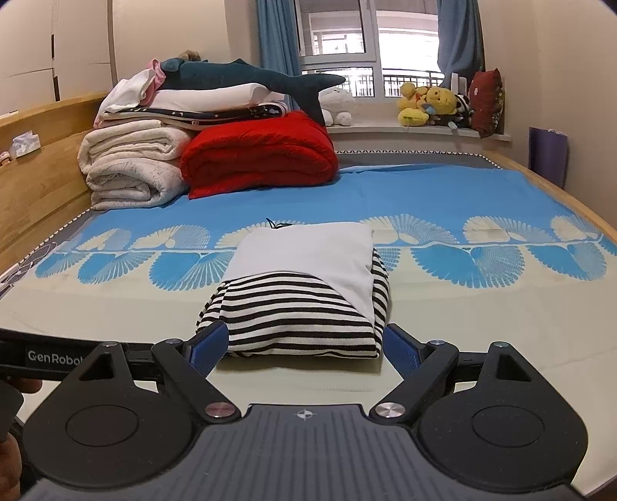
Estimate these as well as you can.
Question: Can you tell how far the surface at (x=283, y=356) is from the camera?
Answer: 367 mm

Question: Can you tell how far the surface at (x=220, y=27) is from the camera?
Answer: 1118 mm

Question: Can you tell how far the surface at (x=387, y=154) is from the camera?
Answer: 1328 mm

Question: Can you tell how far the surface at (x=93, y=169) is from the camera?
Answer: 1015 mm

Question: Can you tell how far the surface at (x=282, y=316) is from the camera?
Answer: 338 mm

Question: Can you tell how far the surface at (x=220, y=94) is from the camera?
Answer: 954 mm

